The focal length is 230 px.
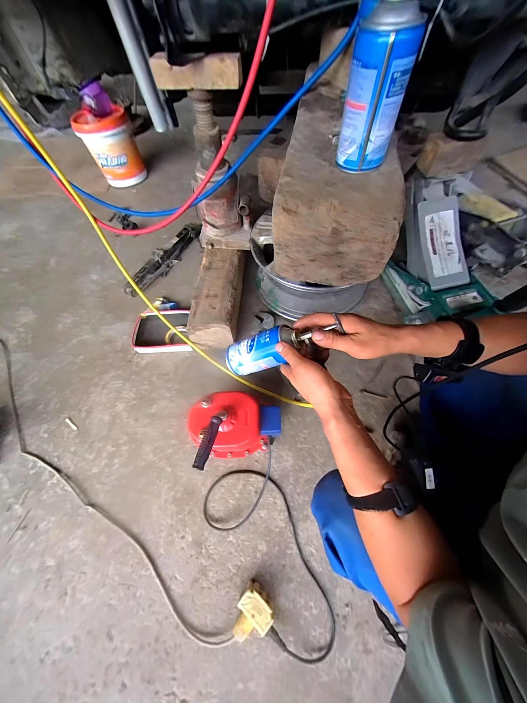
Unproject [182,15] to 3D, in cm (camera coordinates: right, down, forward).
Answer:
(-14.1, -58.7, 40.0)

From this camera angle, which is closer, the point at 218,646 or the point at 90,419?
the point at 218,646

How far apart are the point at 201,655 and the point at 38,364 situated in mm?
963

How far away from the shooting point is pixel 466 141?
0.599 m

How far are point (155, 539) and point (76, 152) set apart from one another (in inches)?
86.50

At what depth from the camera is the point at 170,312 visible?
32.92 inches

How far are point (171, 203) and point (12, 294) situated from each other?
815 millimetres

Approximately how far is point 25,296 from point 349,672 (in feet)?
5.079

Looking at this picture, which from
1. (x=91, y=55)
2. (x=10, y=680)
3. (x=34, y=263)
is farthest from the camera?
(x=34, y=263)

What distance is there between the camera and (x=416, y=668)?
7.86 inches

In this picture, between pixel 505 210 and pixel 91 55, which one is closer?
pixel 91 55

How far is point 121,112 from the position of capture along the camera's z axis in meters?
1.071

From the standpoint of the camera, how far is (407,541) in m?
0.254

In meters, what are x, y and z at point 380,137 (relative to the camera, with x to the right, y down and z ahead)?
(0.146, -0.267, 0.285)

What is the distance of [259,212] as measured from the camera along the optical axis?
1188mm

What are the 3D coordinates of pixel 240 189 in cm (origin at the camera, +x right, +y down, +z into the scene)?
(-11.7, -83.4, 118.2)

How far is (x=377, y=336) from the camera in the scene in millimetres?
324

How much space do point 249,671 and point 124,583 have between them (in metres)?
0.336

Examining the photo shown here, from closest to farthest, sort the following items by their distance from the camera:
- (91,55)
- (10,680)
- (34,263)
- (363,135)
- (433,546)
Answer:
(433,546)
(363,135)
(10,680)
(91,55)
(34,263)

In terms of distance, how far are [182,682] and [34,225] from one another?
1775mm

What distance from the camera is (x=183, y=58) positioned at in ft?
1.455

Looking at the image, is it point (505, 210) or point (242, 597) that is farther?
point (505, 210)

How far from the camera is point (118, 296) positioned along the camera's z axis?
942 mm
